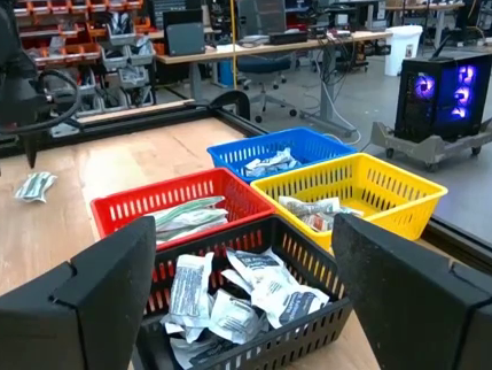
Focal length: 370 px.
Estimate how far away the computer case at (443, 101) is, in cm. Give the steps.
Real size ≈ 49.5 cm
Opposite edges: (443, 59), (443, 139)
Size in the image = 139 - 59 = 80 px
Distance = focal length × real size / size in the image = 370 × 49.5 / 80 = 228.9 cm
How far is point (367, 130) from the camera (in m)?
2.791
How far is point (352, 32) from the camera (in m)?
2.905
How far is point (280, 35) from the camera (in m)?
2.589
